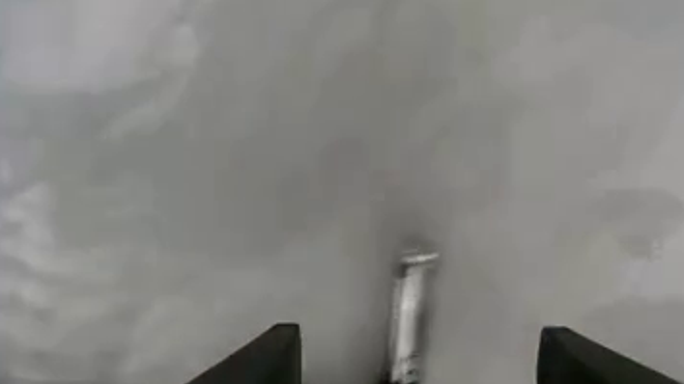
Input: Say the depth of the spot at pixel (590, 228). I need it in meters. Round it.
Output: The camera is 0.15 meters from the spot at pixel (590, 228).
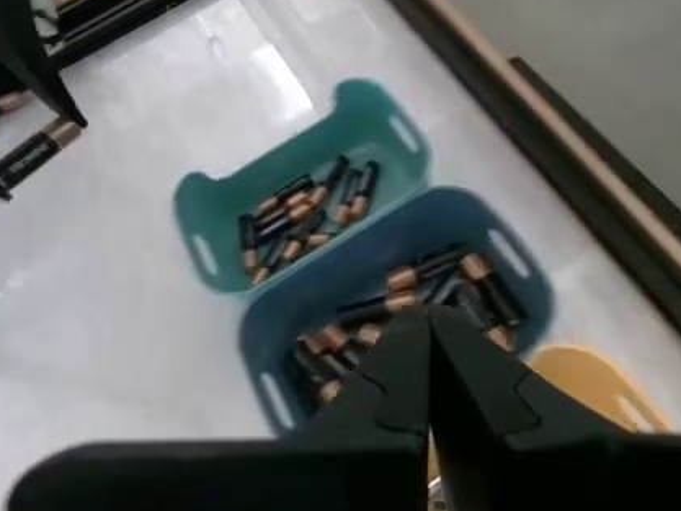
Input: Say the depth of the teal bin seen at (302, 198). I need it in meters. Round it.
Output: The camera is 0.37 meters from the teal bin seen at (302, 198).
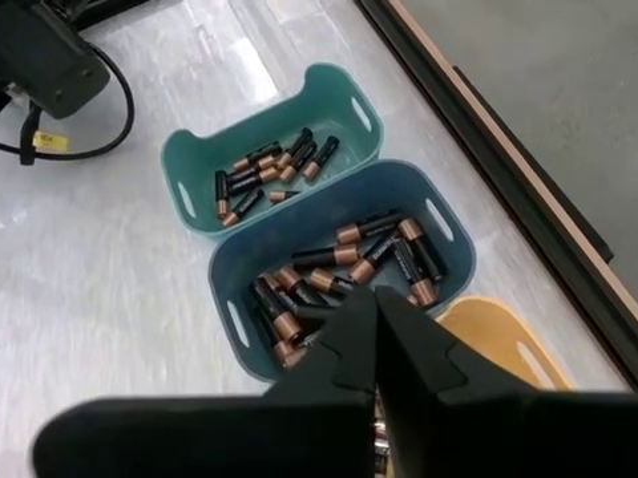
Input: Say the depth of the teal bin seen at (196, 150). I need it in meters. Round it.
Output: The camera is 0.35 meters from the teal bin seen at (196, 150).
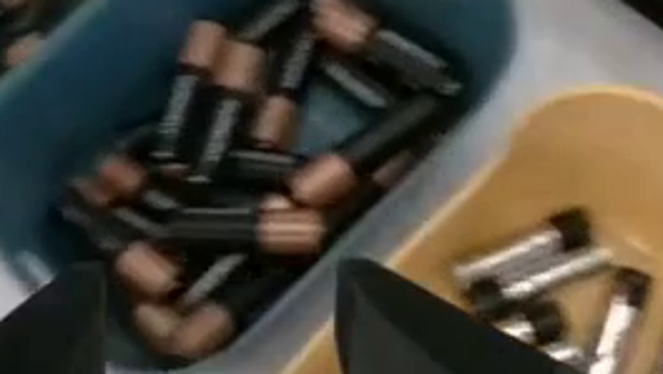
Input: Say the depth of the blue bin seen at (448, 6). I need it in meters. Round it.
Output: The camera is 0.26 meters from the blue bin seen at (448, 6).
